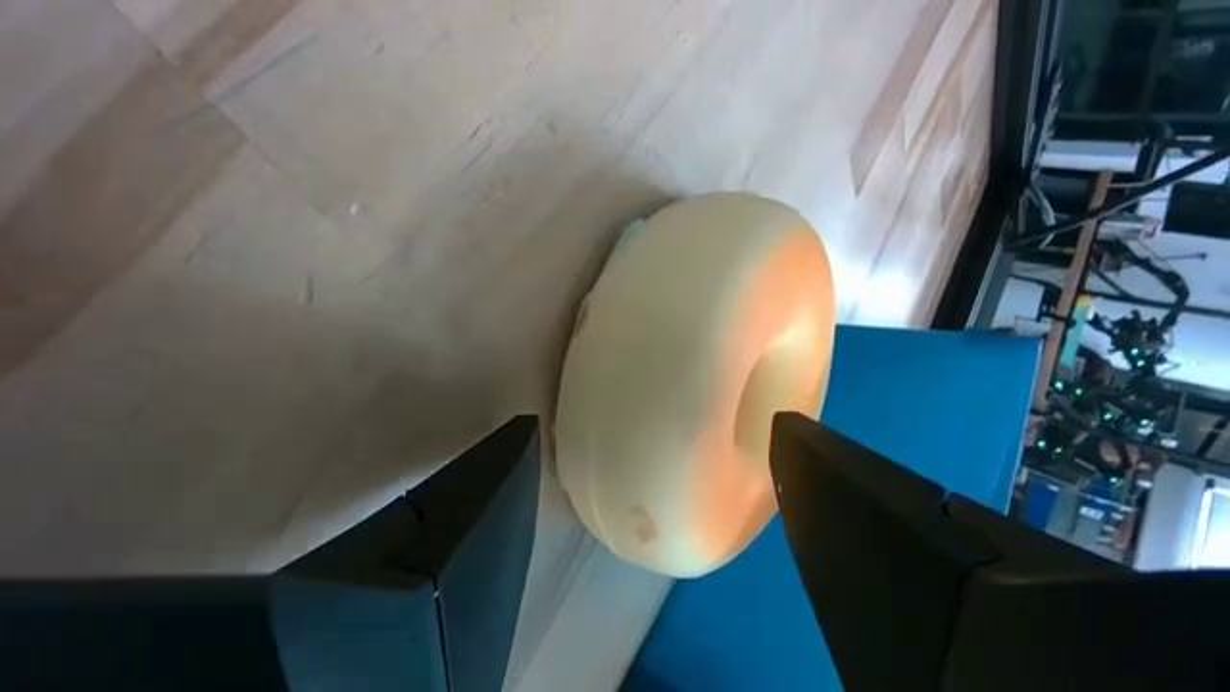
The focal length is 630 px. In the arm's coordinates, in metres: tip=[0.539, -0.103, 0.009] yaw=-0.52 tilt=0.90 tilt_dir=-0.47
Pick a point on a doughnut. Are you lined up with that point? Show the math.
Doughnut: pixel (698, 356)
Going straight down, the gripper lands at: (670, 451)
Gap right in the image ≈ 0.000 m
Gap up in the image ≈ 0.017 m
Image right, in the arm's axes = (cos(yaw), sin(yaw)) = (cos(-0.52), sin(-0.52)) = (0.868, -0.497)
Image up, in the arm's axes = (-sin(yaw), cos(yaw)) = (0.497, 0.868)
Move = gap right · image right + gap up · image up = 0.000 · (0.868, -0.497) + 0.017 · (0.497, 0.868) = (0.008, 0.015) m
Target = tip + move = (0.539, -0.103) + (0.008, 0.015) = (0.547, -0.088) m
Distance to move = √(0.008² + 0.015²) = 0.017 m
Lined up (within 0.02 m)? 0.017 < 0.02, so yes
